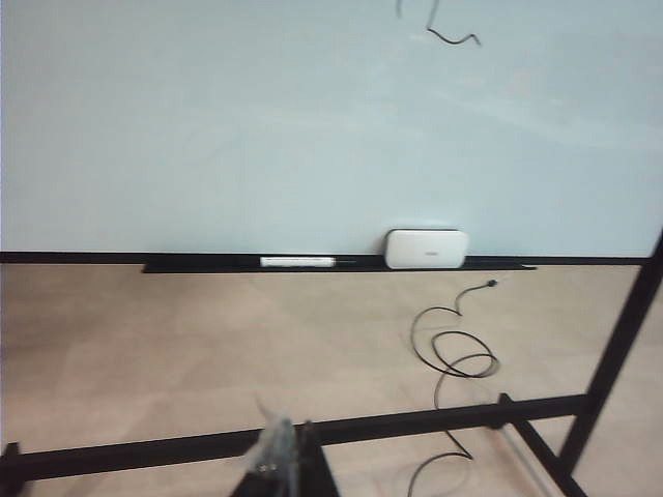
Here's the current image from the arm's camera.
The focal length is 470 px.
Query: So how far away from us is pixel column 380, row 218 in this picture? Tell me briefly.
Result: Close to 69.9 cm.
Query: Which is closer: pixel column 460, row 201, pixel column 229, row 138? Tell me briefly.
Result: The nearer one is pixel column 229, row 138.
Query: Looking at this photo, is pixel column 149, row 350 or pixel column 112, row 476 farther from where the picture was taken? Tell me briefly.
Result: Farther: pixel column 149, row 350
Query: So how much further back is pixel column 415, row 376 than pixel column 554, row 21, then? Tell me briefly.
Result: The gap is 91.1 cm.
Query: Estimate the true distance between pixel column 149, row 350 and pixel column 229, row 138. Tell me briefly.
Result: Estimated: 112.8 cm.
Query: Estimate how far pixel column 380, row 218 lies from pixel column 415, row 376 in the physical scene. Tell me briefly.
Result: Somewhere around 98.0 cm.
